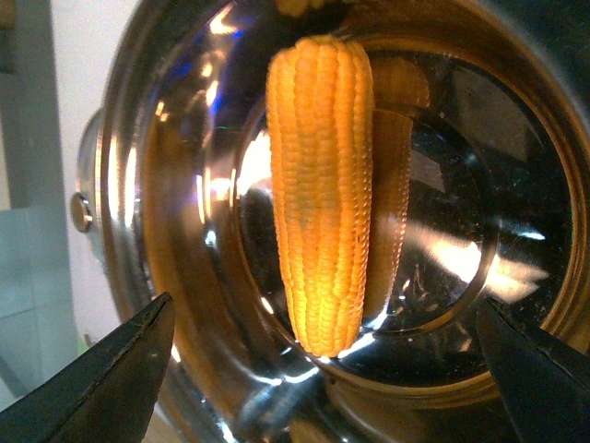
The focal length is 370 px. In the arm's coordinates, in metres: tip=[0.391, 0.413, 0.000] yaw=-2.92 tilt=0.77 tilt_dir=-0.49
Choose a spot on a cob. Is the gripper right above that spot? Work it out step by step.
Cob: at (320, 80)
Spot straight below the gripper: (432, 263)
Gap right in the image ≈ -0.024 m
Gap up in the image ≈ 0.074 m
Image right, in the arm's axes = (cos(yaw), sin(yaw)) = (cos(-2.92), sin(-2.92)) = (-0.976, -0.220)
Image up, in the arm's axes = (-sin(yaw), cos(yaw)) = (0.220, -0.976)
Move = gap right · image right + gap up · image up = -0.024 · (-0.976, -0.220) + 0.074 · (0.220, -0.976) = (0.040, -0.067) m
New position = tip + move = (0.391, 0.413) + (0.040, -0.067) = (0.431, 0.346) m
Distance to move = √(0.040² + (-0.067)²) = 0.078 m
Lined up (within 0.02 m)? 0.078 ≥ 0.02, so no
